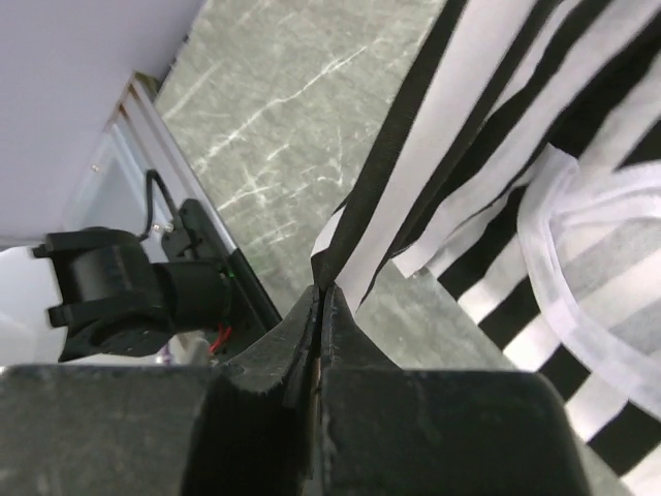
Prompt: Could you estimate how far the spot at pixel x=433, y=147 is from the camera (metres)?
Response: Looks like 0.123 m.

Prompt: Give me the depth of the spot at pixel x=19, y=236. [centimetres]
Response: Roughly 56.8 cm.

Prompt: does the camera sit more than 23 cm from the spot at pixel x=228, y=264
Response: Yep

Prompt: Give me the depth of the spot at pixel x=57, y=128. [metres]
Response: The camera is 0.484 m from the spot at pixel x=57, y=128.

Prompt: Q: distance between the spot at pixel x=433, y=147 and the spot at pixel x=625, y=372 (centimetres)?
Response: About 17.8 cm apart.

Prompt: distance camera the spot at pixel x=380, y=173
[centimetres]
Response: Approximately 12.5 cm.

